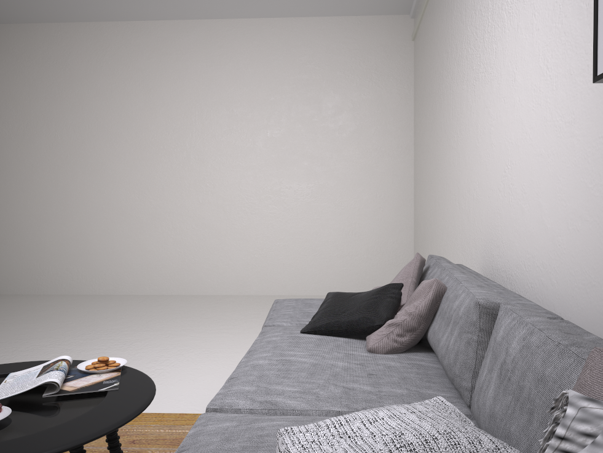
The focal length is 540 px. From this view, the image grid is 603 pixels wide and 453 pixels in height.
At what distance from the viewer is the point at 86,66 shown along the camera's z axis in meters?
6.53

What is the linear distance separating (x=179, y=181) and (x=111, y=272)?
1365mm

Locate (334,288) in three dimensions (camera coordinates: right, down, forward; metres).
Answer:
(0.39, 0.72, 6.35)

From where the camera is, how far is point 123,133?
6.51 metres

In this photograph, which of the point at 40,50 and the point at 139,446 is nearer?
the point at 139,446

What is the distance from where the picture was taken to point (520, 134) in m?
2.24

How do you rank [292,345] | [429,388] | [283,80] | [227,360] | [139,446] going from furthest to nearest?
1. [283,80]
2. [227,360]
3. [139,446]
4. [292,345]
5. [429,388]

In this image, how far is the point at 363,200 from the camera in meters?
6.28

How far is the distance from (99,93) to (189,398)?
15.4ft

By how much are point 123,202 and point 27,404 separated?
5.10 metres

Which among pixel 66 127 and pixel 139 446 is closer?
pixel 139 446

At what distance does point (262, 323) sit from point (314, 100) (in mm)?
2767

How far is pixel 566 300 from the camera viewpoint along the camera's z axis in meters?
1.76

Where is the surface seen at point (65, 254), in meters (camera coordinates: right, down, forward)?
(-2.81, 0.33, 6.64)

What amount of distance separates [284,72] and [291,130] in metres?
0.67

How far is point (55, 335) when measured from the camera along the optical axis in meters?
4.52

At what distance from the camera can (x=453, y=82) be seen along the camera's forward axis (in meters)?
3.73

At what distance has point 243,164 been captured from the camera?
6397 mm

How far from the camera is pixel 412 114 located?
6.19 m

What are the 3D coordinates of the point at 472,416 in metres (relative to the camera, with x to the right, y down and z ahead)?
(0.50, 0.56, 1.58)

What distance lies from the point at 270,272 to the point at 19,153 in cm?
332

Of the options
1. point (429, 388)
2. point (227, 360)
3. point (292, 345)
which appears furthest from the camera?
point (227, 360)

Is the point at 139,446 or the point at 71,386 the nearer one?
the point at 71,386
